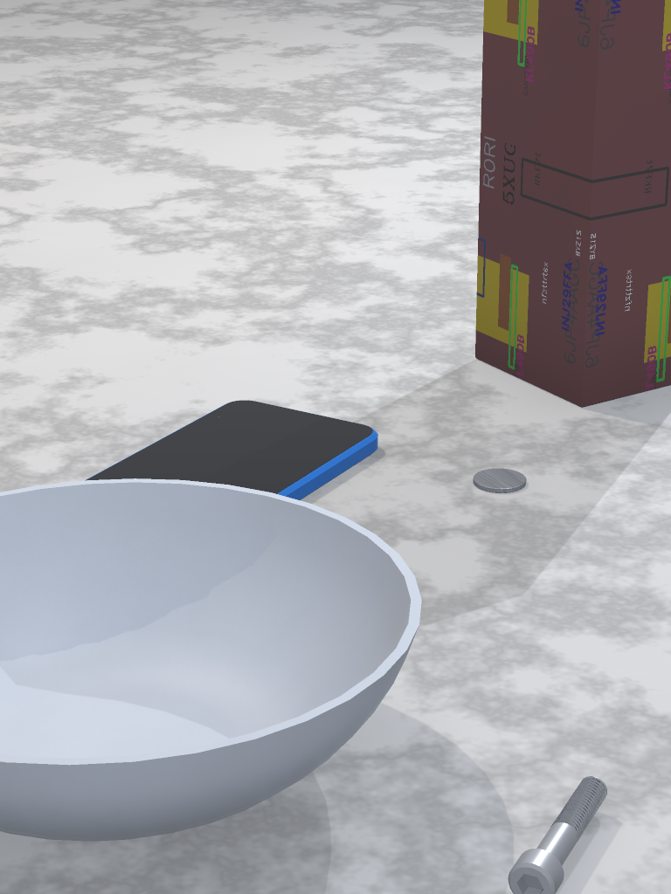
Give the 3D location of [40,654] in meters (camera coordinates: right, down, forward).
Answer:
(-0.090, 0.063, 0.611)

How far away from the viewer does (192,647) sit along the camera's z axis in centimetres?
61.5

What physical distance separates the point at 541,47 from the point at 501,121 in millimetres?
43

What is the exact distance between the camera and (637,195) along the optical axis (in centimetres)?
81.0

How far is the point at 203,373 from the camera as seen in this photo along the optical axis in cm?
87.2

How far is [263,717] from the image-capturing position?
1.916 feet

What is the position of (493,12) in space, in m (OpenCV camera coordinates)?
(0.065, -0.179, 0.825)

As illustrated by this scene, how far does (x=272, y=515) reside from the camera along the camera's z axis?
2.032 ft

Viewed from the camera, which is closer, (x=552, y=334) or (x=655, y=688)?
(x=655, y=688)

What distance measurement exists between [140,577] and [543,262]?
278mm

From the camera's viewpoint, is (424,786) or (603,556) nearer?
(424,786)

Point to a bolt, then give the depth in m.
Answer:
(557, 842), 0.515 m

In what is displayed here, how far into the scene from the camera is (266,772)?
49.7 centimetres

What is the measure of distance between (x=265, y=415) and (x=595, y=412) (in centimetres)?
13.7

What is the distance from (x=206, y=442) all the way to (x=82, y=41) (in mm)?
885

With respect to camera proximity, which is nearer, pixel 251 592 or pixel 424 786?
pixel 424 786

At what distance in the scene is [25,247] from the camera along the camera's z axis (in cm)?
105.2

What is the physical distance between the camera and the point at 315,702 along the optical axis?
577mm
